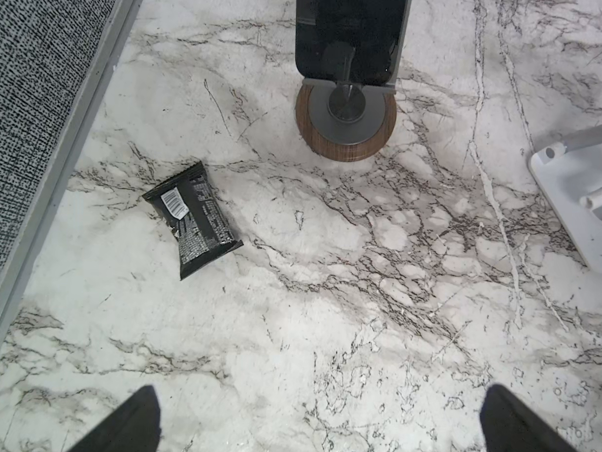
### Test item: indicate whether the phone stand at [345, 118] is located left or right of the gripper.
right

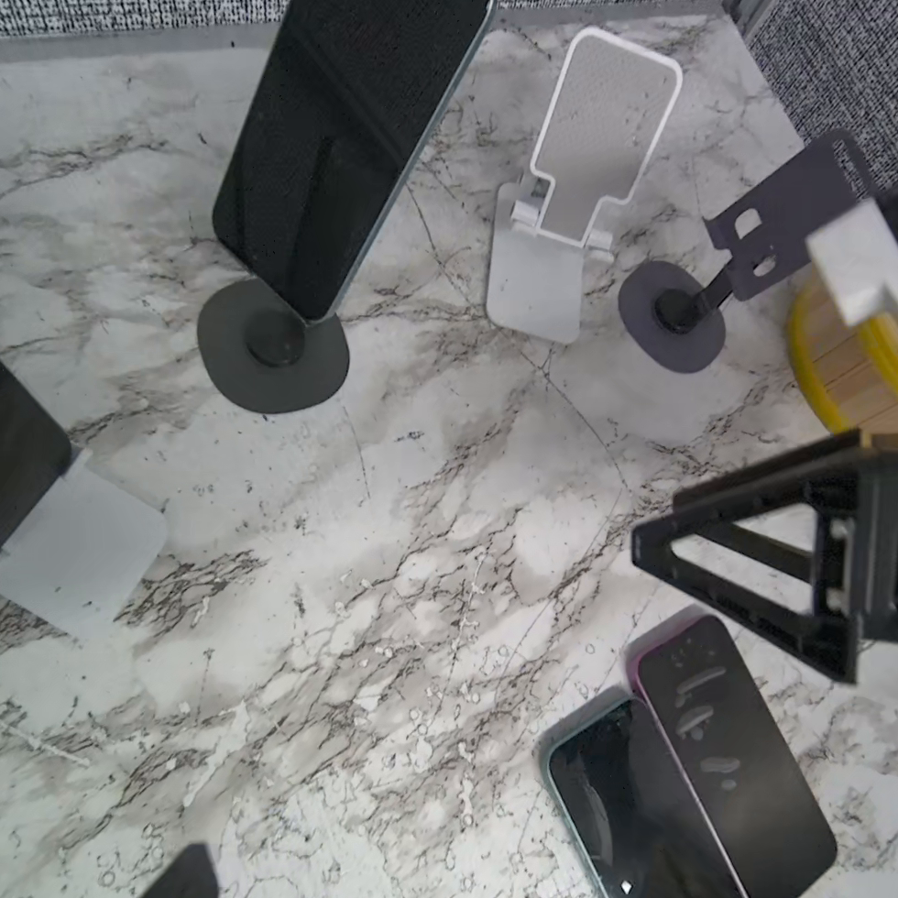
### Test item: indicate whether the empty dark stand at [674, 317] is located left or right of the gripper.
right

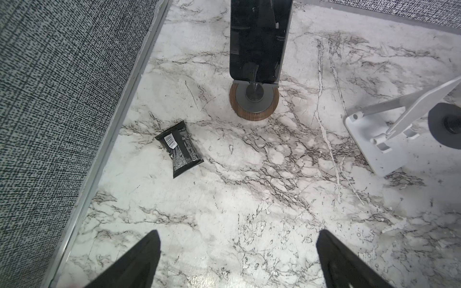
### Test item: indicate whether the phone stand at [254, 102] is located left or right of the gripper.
right

